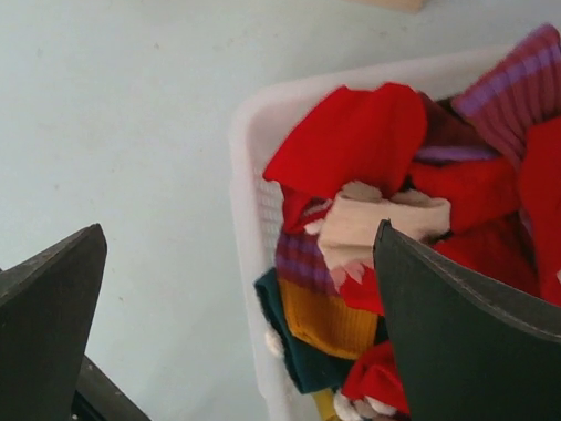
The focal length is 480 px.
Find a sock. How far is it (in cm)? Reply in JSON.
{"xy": [354, 141], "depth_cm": 29.3}
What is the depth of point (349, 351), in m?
0.306
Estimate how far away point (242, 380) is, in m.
0.401
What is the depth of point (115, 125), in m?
0.444
